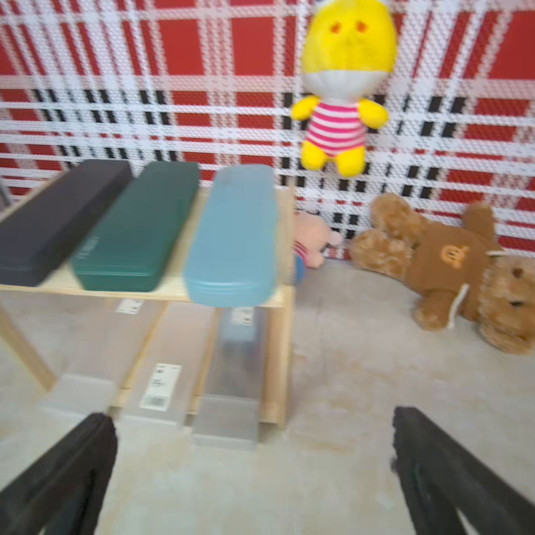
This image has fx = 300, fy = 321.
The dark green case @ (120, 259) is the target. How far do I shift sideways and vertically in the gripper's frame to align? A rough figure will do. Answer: left 110 mm / down 22 mm
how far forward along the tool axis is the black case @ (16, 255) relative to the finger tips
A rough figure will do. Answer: approx. 167 mm
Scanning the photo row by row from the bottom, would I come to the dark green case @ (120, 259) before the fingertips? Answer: no
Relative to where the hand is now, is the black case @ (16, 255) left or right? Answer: left
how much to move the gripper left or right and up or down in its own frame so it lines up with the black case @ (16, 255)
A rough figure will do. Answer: left 200 mm / down 20 mm
